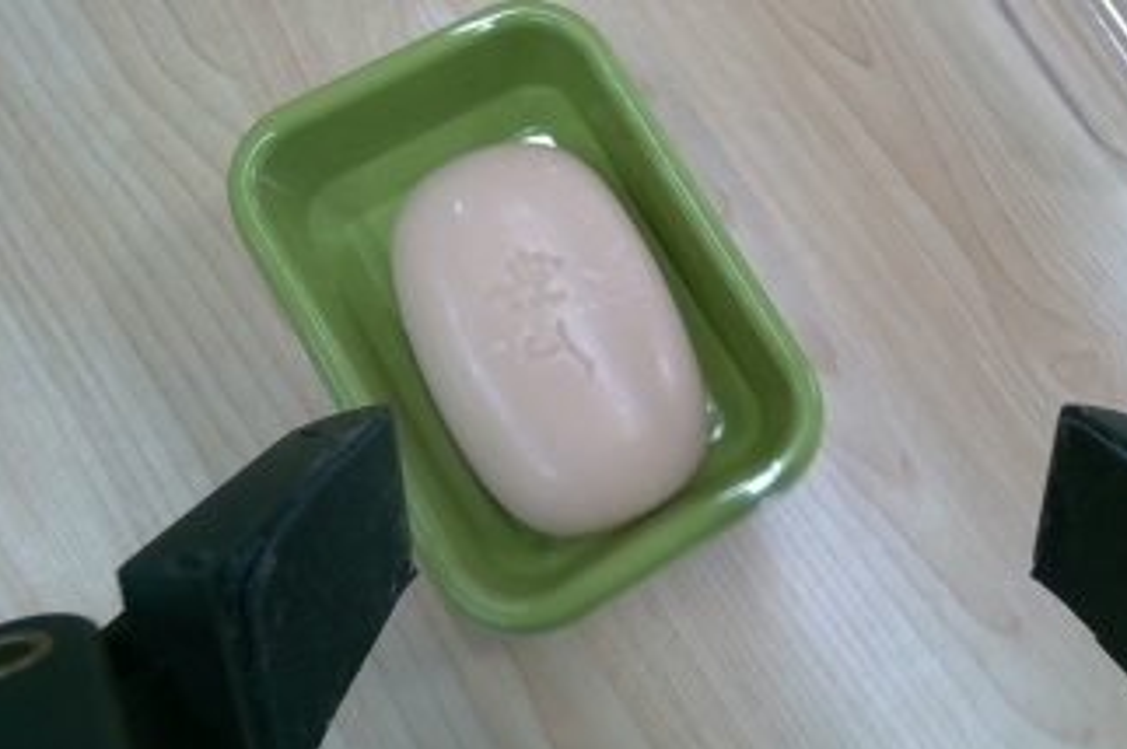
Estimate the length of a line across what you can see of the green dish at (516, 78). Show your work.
Actual size ≈ 12.9 cm
Edge pixels: (392, 55), (668, 563)
Size in pixels = √((668 − 392)² + (563 − 55)²) = 578 px
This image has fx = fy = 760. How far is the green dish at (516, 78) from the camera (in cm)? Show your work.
Depth = focal length × actual size ÷ size in pixels = 760 × 12.9 ÷ 578 = 17.0 cm
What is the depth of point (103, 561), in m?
0.181
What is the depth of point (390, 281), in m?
0.187
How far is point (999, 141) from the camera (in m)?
0.218
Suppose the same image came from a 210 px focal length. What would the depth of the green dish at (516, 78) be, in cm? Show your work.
Depth = focal length × actual size ÷ size in pixels = 210 × 12.9 ÷ 578 = 4.7 cm
